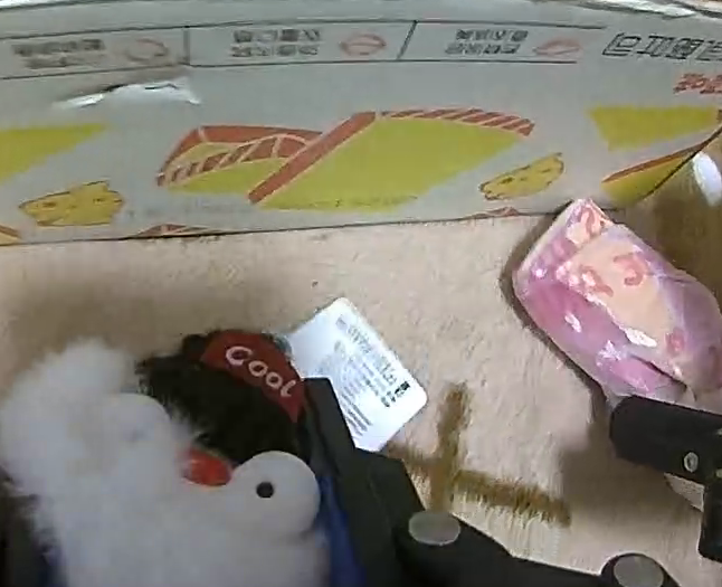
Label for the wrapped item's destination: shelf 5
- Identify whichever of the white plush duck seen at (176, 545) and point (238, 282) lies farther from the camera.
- point (238, 282)
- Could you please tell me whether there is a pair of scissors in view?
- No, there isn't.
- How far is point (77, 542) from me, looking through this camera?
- 0.081 m
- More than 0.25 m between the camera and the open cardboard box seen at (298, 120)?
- no
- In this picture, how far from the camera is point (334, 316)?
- 0.203 m
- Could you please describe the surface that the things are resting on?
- They are resting on a beige, soft-looking surface with a dark brown cross-shaped mark.
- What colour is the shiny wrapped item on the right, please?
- Mostly pink.
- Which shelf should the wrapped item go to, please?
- Shelf 5.
